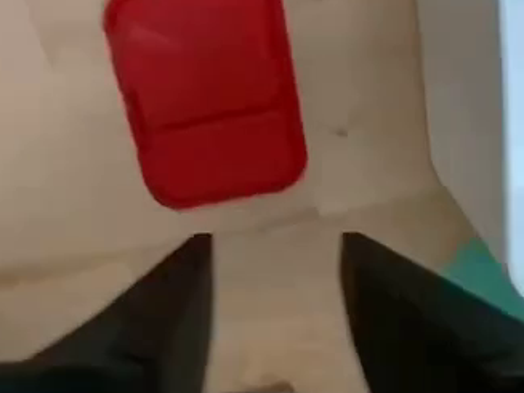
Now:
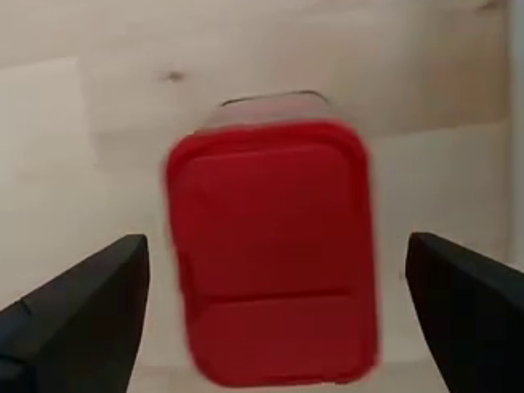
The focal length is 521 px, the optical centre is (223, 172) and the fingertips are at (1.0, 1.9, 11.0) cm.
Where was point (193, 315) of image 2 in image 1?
[144, 148]
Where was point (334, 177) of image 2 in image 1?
[252, 0]
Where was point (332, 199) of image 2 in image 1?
[252, 23]
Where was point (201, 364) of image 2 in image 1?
[156, 192]
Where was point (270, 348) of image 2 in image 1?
[213, 166]
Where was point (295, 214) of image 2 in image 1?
[222, 39]
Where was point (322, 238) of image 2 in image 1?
[248, 59]
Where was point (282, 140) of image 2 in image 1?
out of view
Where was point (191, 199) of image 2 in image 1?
[131, 37]
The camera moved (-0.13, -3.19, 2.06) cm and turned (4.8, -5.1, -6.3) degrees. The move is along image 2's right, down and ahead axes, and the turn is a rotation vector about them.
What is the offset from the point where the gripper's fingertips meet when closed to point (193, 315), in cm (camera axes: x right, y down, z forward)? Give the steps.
Same point in image 1: (144, 148)
Lens distortion: small
Corrected for the turn = (144, 148) rotated by (-4.8, 5.1, 6.3) degrees = (192, 186)
Disparity in y = 186 − 315 = -129 px
Pixels from centre = 186 − 172 = 14 px
Depth = (focal length × move down − pixels from centre × move ahead) ÷ disparity = (521 × (-3.19) − 14 × 2.06) ÷ (-129) = (-1661.99 − 28.84) ÷ (-129) = -1690.83 ÷ (-129) = 13.1 cm
Right of the camera = (x − centre x) × depth ÷ focal length = (193 − 223) × 13.1 ÷ 521 = -0.8 cm
Down from the camera = (y − centre y) × depth ÷ focal length = (315 − 172) × 13.1 ÷ 521 = 3.6 cm
Offset = (right, down, depth) − fingertips = (-0.8, 3.6, 13.1) − (1.0, 1.9, 11.0) = (-1.8, 1.7, 2.1) cm
Between the fingers? no
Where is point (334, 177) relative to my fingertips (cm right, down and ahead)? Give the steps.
Same point in image 1: (252, 0)
Lens distortion: small
Corrected for the turn = (252, 0) rotated by (-4.8, 5.1, 6.3) degrees = (314, 52)
Disparity in y = 52 − 177 = -125 px
Pixels from centre = 52 − 172 = -120 px
Depth = (focal length × move down − pixels from centre × move ahead) ÷ disparity = (521 × (-3.19) − (-120) × 2.06) ÷ (-125) = (-1661.99 − (-247.2)) ÷ (-125) = -1414.79 ÷ (-125) = 11.3 cm
Right of the camera = (x − centre x) × depth ÷ focal length = (334 − 223) × 11.3 ÷ 521 = 2.4 cm
Down from the camera = (y − centre y) × depth ÷ focal length = (177 − 172) × 11.3 ÷ 521 = 0.1 cm
Offset = (right, down, depth) − fingertips = (2.4, 0.1, 11.3) − (1.0, 1.9, 11.0) = (1.4, -1.8, 0.3) cm
Between the fingers? maybe
